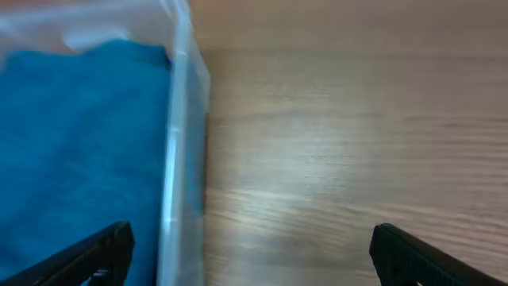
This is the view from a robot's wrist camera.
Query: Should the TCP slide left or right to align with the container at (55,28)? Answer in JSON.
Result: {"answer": "left"}
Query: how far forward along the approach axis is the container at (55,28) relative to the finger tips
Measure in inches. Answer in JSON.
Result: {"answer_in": 10.6}
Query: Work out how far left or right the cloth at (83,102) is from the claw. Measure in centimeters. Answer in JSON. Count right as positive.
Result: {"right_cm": -18.5}
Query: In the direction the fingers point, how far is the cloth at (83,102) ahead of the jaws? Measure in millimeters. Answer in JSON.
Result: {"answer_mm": 199}
